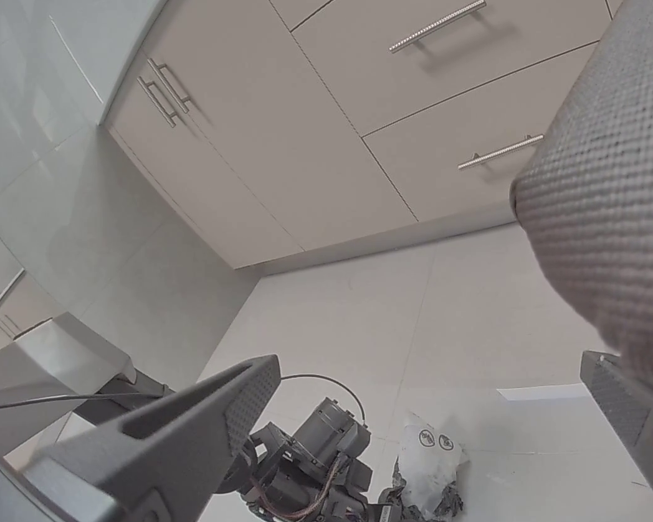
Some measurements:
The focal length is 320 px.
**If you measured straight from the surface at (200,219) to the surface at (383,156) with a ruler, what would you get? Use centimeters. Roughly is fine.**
approximately 71 centimeters

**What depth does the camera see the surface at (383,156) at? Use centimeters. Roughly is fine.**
approximately 57 centimeters

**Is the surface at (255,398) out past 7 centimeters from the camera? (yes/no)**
yes

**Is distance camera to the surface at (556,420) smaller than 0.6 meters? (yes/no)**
yes

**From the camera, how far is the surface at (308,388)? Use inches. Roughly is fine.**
approximately 28 inches

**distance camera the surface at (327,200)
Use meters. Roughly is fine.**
approximately 0.73 meters

